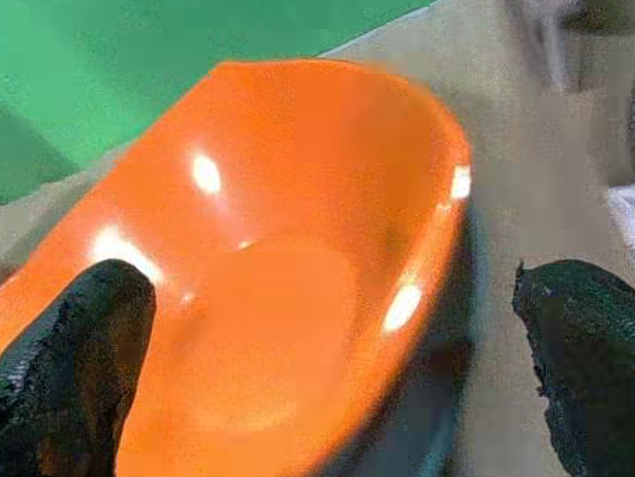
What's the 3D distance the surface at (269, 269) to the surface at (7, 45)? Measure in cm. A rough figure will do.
About 27 cm apart.

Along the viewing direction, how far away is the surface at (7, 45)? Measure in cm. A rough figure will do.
38 cm.

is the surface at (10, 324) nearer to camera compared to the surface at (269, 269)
Yes.

